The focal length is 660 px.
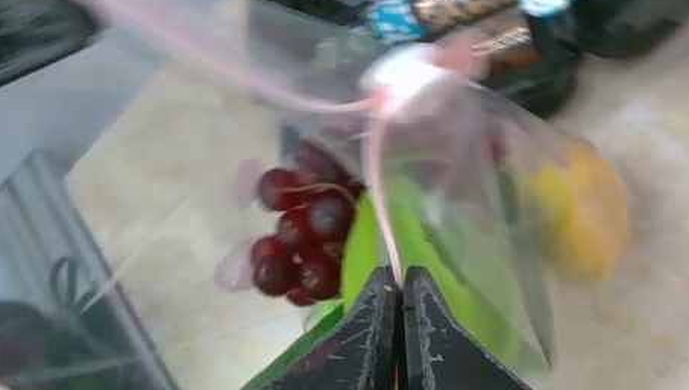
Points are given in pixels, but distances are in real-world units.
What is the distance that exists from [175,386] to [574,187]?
1.282ft

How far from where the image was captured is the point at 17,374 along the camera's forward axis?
0.442m

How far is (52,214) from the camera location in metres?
0.667

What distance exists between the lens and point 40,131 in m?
0.738

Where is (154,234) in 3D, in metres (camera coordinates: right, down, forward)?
(-0.162, 0.034, 0.591)

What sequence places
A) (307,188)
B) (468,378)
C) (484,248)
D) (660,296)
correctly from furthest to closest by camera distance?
(660,296), (307,188), (484,248), (468,378)

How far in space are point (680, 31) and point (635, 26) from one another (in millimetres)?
82

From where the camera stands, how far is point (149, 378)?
0.528 m

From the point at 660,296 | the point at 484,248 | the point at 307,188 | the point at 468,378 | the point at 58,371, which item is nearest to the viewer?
the point at 468,378

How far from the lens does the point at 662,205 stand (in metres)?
0.375

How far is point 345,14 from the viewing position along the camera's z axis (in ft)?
1.614

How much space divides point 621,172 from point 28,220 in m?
0.562

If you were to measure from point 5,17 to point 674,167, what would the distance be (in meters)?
0.358

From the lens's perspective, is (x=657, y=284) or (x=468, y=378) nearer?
(x=468, y=378)

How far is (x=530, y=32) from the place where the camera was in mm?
402

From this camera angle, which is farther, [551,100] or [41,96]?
[41,96]

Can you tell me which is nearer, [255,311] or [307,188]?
[307,188]

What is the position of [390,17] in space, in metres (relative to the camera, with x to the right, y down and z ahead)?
(0.033, -0.122, 0.449)

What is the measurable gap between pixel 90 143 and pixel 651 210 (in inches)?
21.30

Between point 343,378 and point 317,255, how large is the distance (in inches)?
7.14

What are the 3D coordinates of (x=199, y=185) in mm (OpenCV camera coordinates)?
(-123, -8, 584)

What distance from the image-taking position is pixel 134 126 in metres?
0.663

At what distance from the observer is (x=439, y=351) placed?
9.3cm
